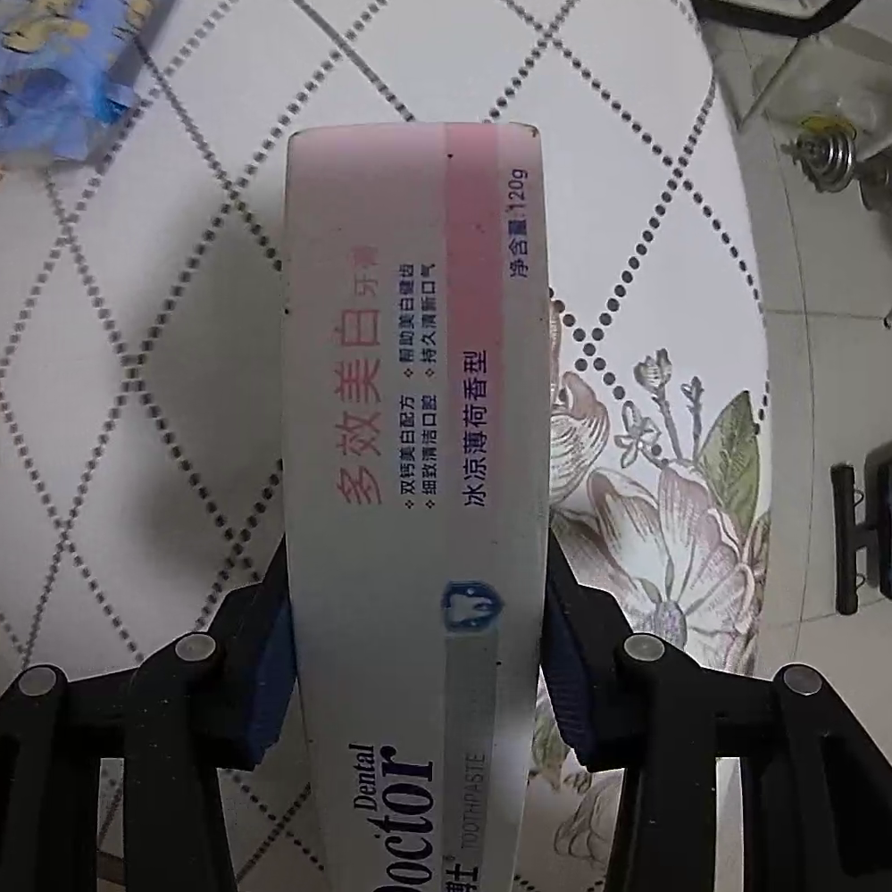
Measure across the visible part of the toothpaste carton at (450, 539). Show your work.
True span: about 4.2 cm
Endpoints: (286, 539), (546, 539)
Span in pixels = 546 - 286 = 260 px
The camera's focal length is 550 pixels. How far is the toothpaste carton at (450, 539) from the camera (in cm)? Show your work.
Depth = focal length * true span / span in pixels = 550 * 4.2 / 260 = 8.9 cm
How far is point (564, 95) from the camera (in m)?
0.142
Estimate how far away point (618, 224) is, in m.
0.140
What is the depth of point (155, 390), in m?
0.148
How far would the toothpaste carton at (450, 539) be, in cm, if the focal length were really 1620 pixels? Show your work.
Depth = focal length * true span / span in pixels = 1620 * 4.2 / 260 = 26.2 cm
